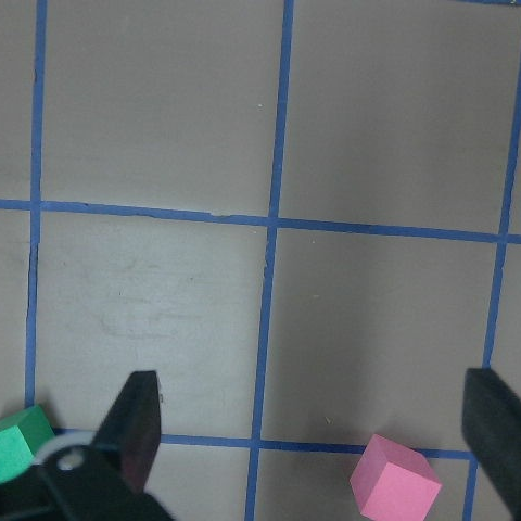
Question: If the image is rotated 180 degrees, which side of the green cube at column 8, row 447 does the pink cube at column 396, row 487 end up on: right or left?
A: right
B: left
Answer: B: left

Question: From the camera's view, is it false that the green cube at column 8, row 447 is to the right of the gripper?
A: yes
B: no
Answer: A: yes

